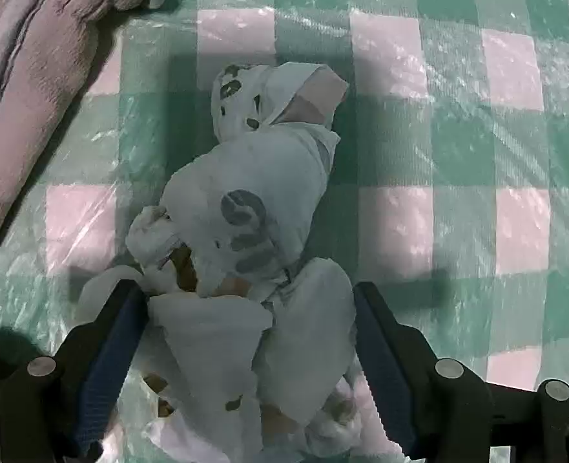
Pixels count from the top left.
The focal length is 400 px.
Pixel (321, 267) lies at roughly 0.109 m from the camera.
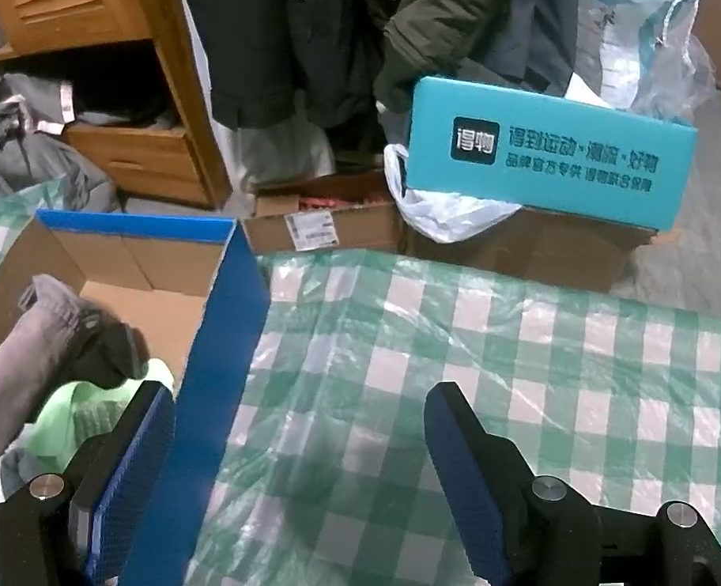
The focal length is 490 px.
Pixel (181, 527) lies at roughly 0.288 m from the camera.
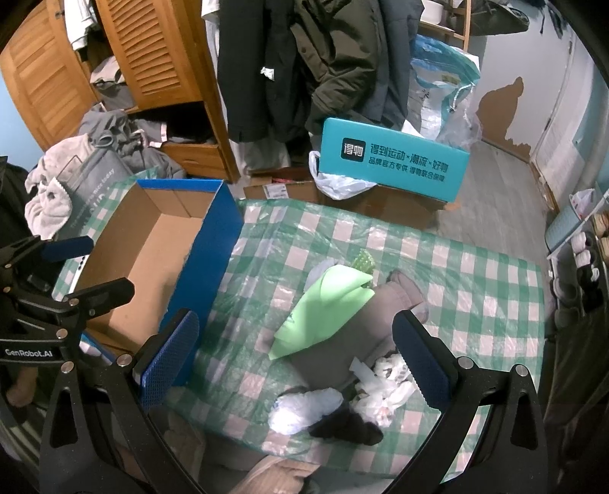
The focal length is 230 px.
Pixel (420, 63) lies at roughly 0.339 m from the camera.
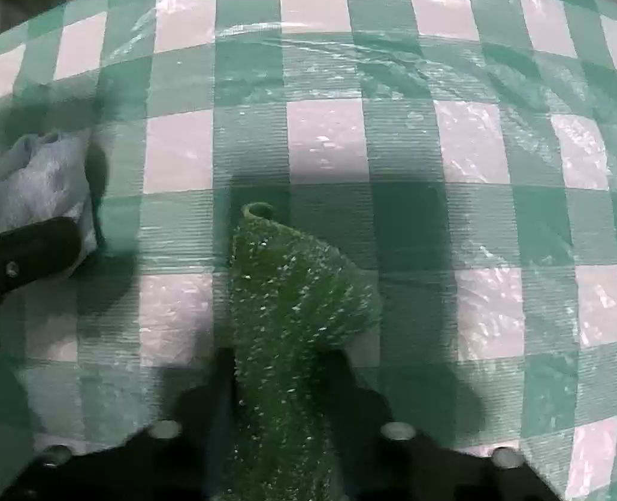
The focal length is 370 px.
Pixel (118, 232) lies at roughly 0.133 m from the camera.
